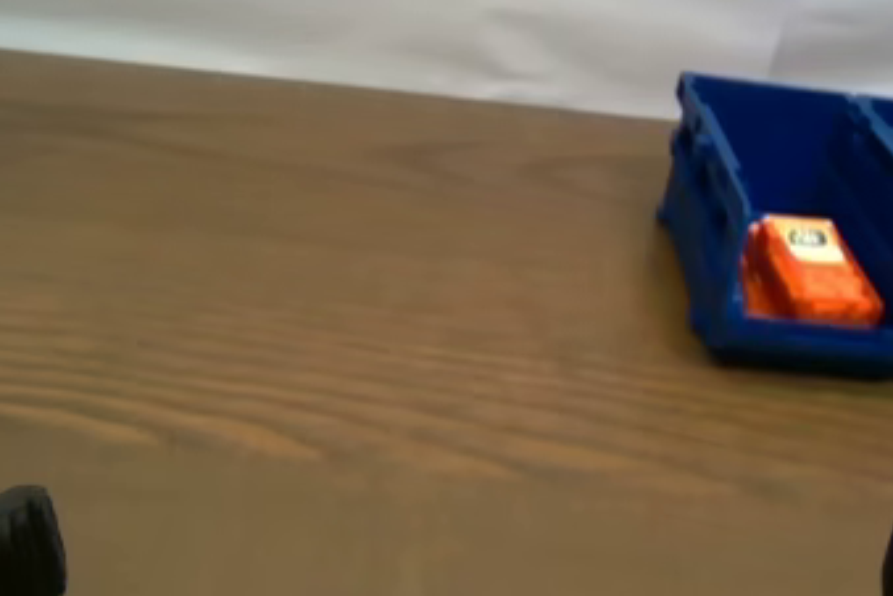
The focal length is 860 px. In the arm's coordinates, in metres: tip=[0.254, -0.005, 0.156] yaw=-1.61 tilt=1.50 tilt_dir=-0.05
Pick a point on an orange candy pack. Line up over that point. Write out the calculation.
Orange candy pack: pixel (804, 280)
Going straight down, the gripper lands: below the image
Error right in the image ≈ 0.151 m
Error up in the image ≈ 0.254 m
Image right, in the arm's axes = (cos(yaw), sin(yaw)) = (cos(-1.61), sin(-1.61)) = (-0.039, -0.999)
Image up, in the arm's axes = (-sin(yaw), cos(yaw)) = (0.999, -0.039)
Move = error right × image right + error up × image up = 0.151 × (-0.039, -0.999) + 0.254 × (0.999, -0.039) = (0.248, -0.161) m
Target = tip + move = (0.254, -0.005) + (0.248, -0.161) = (0.502, -0.166) m
Distance to move = √(0.248² + (-0.161)²) = 0.296 m
Lined up already (within 0.02 m)? 0.296 ≥ 0.02, so no
